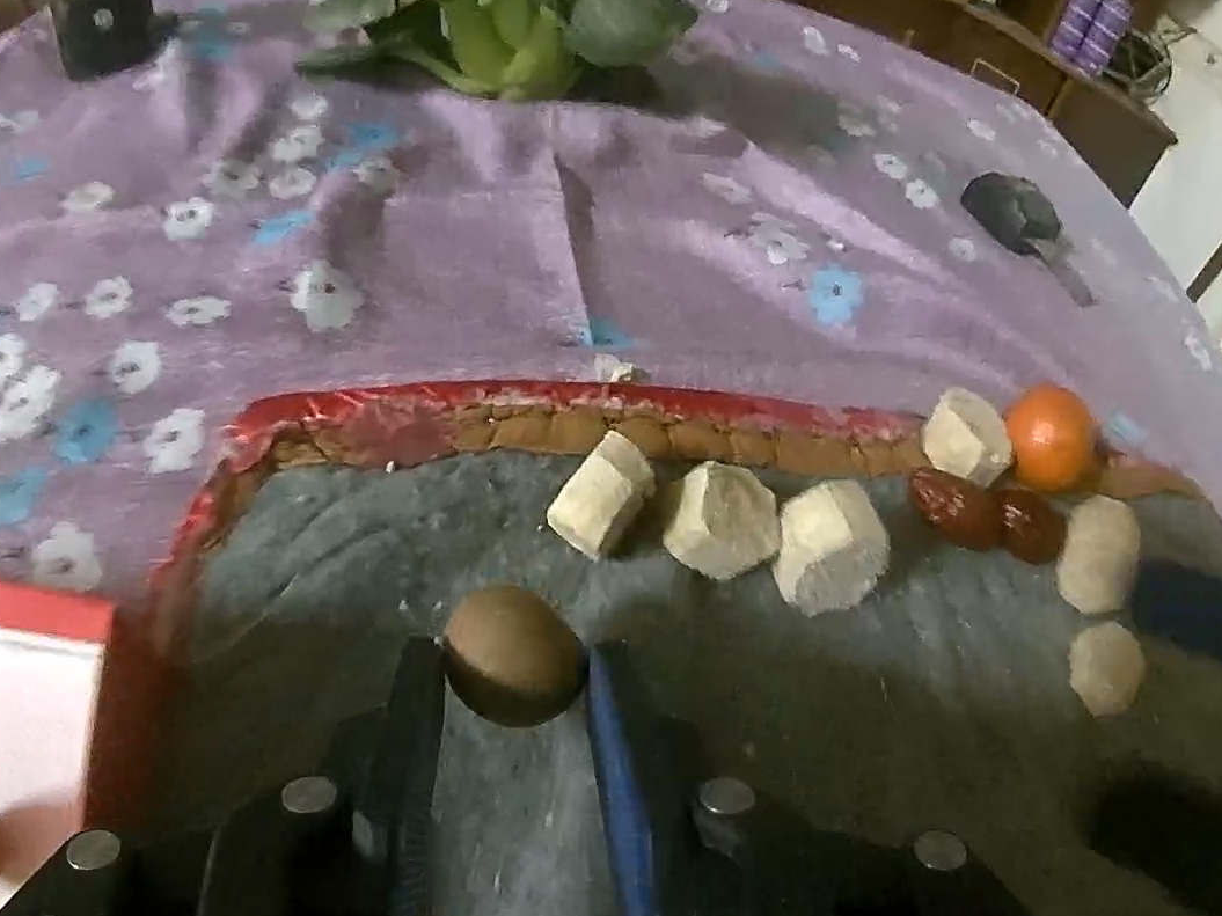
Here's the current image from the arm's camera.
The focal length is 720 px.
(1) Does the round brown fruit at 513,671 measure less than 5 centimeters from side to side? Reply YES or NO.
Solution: YES.
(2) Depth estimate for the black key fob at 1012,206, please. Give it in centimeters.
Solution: 28.3
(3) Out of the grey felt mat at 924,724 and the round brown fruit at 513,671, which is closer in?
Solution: round brown fruit
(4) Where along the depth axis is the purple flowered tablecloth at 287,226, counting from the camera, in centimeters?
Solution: 22.5
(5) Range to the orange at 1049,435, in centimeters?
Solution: 16.9
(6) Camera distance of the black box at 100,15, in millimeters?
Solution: 269
